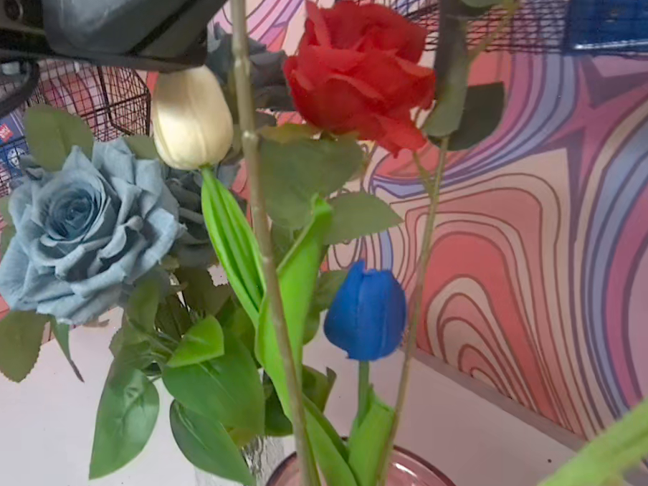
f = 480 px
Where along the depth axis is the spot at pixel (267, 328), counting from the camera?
8.7 inches.
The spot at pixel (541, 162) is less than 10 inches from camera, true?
No.
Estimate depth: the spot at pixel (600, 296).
21.8 inches.
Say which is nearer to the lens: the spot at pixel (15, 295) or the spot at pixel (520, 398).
The spot at pixel (15, 295).
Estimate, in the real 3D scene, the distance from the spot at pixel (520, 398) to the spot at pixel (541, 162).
9.7 inches.
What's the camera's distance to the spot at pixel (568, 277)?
22.3 inches.
